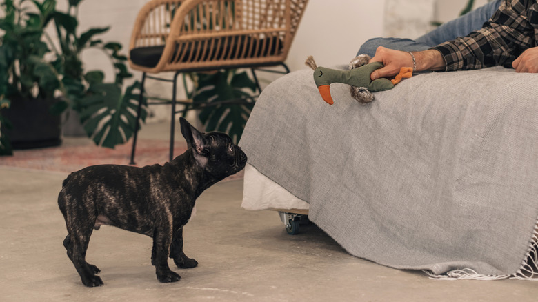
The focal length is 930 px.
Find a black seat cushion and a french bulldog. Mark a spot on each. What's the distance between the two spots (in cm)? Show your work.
Black seat cushion: pixel (235, 47), depth: about 316.0 cm
French bulldog: pixel (146, 200), depth: about 200.5 cm
Offset across the image: about 48.1 cm
Depth offset = 316.0 - 200.5 = 115.5 cm
Straight-line distance = sqrt(offset across the image^2 + depth offset^2) = sqrt(48.1^2 + 115.5^2) = 125.1 cm
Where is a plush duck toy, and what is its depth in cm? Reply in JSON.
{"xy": [354, 78], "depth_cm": 215.7}
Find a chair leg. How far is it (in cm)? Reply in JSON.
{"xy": [138, 119], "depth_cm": 336.8}
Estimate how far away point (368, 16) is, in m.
3.45
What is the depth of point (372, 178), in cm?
215.9
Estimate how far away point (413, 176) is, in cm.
210.0
